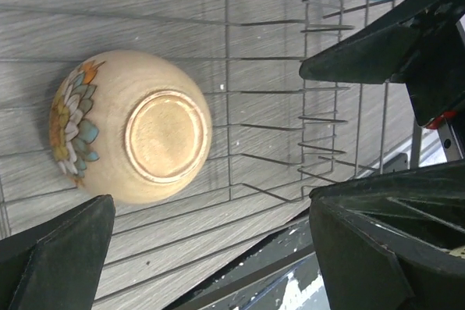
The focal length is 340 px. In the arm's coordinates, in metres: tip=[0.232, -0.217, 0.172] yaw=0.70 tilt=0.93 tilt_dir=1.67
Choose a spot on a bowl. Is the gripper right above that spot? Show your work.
Bowl: at (143, 127)
Spot straight below the gripper: (141, 175)
Offset right in the image ≈ 0.002 m
Offset up in the image ≈ 0.029 m
Image right, in the arm's axes = (cos(yaw), sin(yaw)) = (cos(0.70), sin(0.70)) = (0.765, 0.644)
Image up, in the arm's axes = (-sin(yaw), cos(yaw)) = (-0.644, 0.765)
Move = offset right · image right + offset up · image up = 0.002 · (0.765, 0.644) + 0.029 · (-0.644, 0.765) = (-0.017, 0.023) m
New position = tip + move = (0.232, -0.217) + (-0.017, 0.023) = (0.215, -0.194) m
Distance to move = √((-0.017)² + 0.023²) = 0.029 m
Lined up (within 0.02 m)? 0.029 ≥ 0.02, so no
